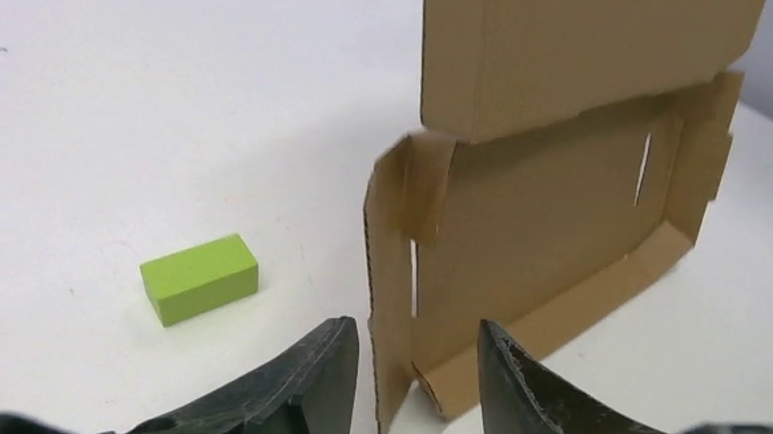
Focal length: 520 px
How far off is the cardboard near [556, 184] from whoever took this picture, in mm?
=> 269 millimeters
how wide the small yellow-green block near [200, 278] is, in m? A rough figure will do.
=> 0.03 meters
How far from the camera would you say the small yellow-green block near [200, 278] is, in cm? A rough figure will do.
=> 25 centimeters
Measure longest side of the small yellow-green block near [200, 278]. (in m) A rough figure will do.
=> 0.05 meters
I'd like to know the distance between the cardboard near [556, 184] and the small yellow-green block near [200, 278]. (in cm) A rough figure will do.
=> 18 centimeters
